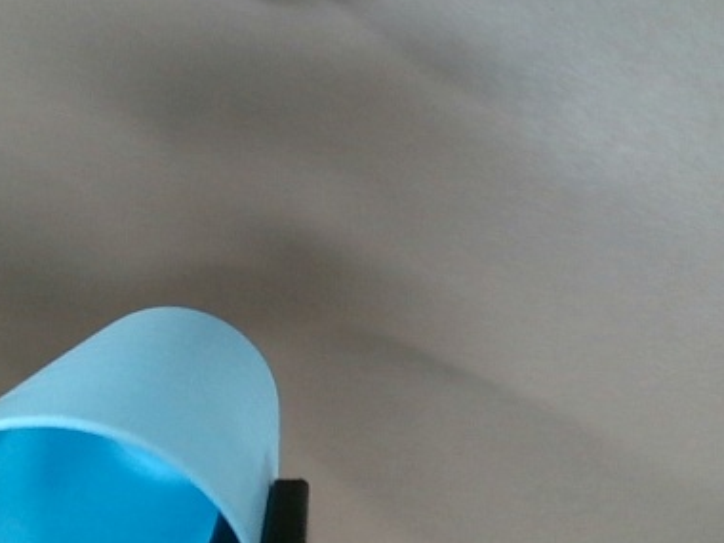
Q: Work out how far the spot at (x=700, y=63) is from the camera's viewpoint. Round it. Say it as you would aloud.
A: Nine inches.
Q: Can you estimate how far the spot at (x=427, y=349) is from the spot at (x=284, y=180)? Round it. Say it as you would aloud.
A: Three inches.
Q: 20 inches — is the spot at (x=681, y=479) closer than that to the camera?
A: Yep.
Q: The spot at (x=681, y=479) and the spot at (x=322, y=418): distance? Round it. Say it as you would aloud.
A: Five inches.
Q: If I'm looking through this camera, how far away is the spot at (x=197, y=90)? Round it. Say it as you would aloud.
A: Ten inches.
Q: Say whether the spot at (x=427, y=349) is located less than 20 inches from the camera that shot this.
A: Yep.
Q: Say the depth of the spot at (x=322, y=418). Round it. Say it as you would aloud.
A: Eleven inches.
Q: From where this photo was taken, how far away is the spot at (x=284, y=180)? Round it. Say it as you would aloud.
A: Ten inches.
